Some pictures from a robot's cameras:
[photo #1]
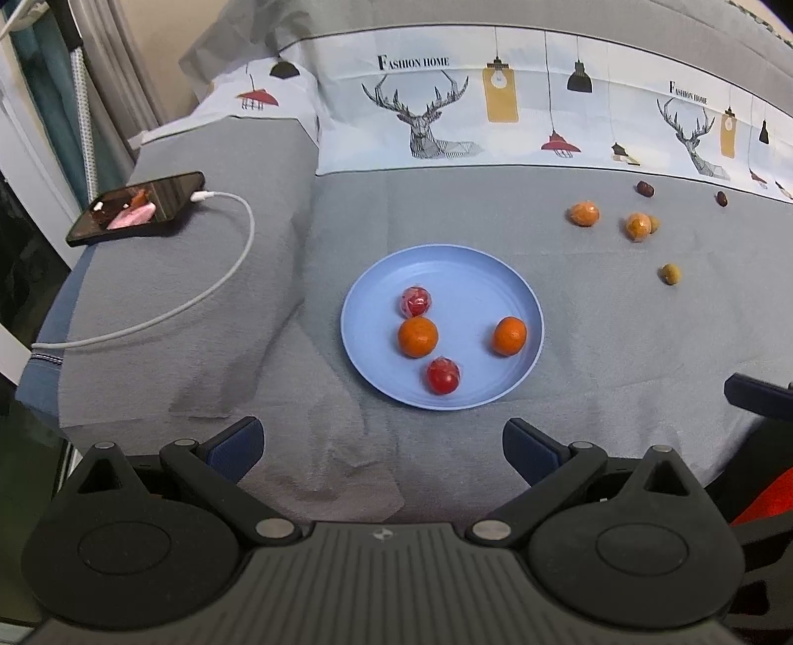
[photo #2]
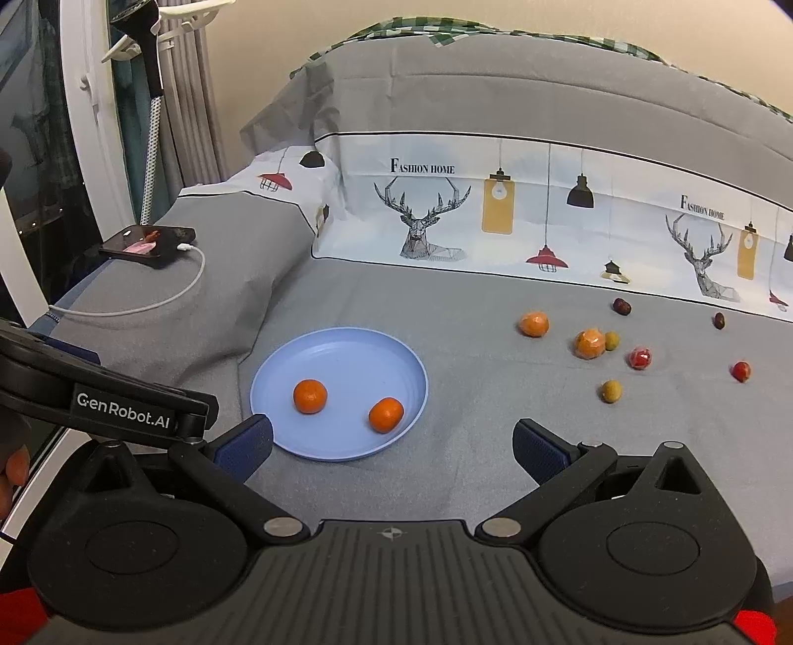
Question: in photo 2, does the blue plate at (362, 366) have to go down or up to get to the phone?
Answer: up

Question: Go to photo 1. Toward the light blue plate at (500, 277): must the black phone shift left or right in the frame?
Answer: right

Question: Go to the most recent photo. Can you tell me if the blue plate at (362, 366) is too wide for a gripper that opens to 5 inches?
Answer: yes

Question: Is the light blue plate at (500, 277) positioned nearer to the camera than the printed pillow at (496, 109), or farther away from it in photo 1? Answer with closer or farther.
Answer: closer

